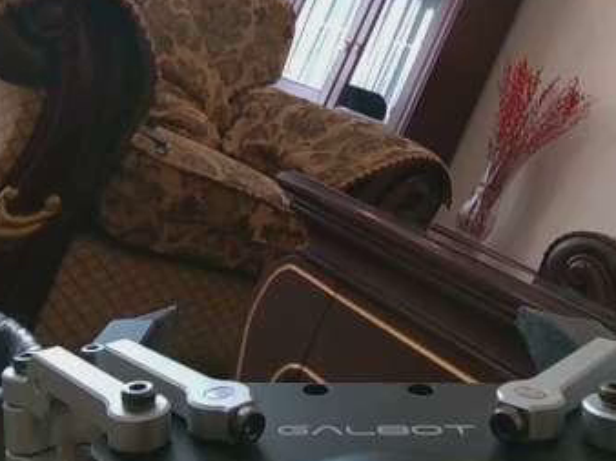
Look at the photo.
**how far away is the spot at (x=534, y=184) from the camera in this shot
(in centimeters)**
296.2

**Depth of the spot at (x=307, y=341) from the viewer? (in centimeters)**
83.4

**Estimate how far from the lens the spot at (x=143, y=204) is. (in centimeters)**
118.7

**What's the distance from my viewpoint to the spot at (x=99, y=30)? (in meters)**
1.014

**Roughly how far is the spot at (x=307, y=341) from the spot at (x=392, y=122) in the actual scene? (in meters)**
2.228

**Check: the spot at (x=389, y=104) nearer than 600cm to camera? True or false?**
True

